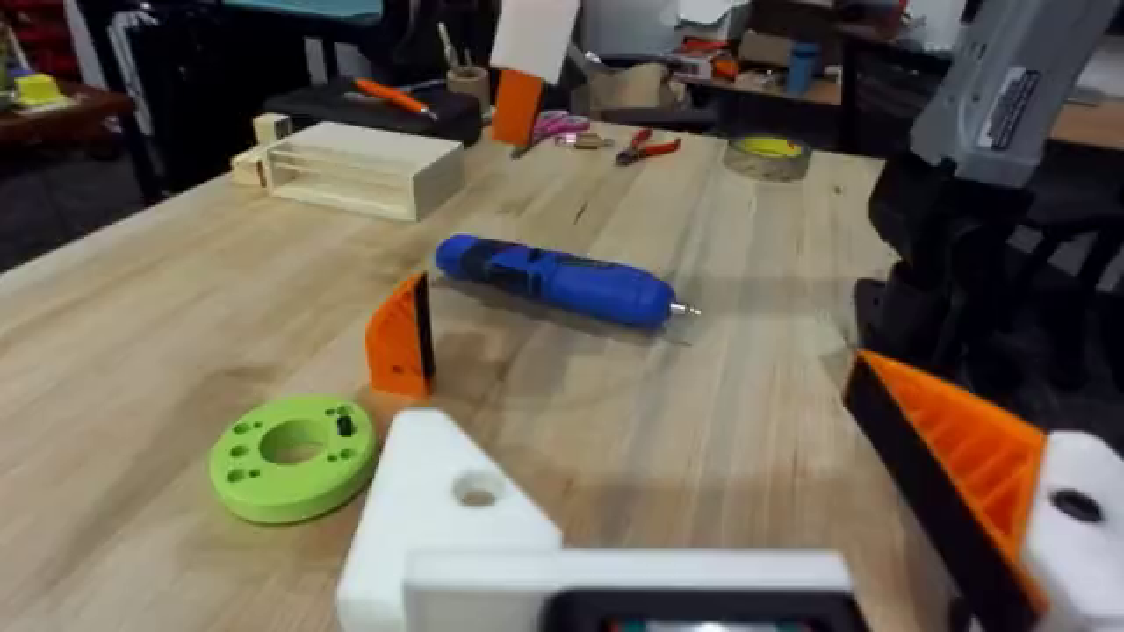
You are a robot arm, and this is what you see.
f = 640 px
I'm trying to tell which is farther from the camera, the pale wooden box or the tape roll.
Answer:
the tape roll
What would a ruler say the pale wooden box is, lengthwise?
Answer:
21.6 cm
how far away is the tape roll at (770, 157) from the pale wooden box at (359, 167)
Answer:
48.8 cm
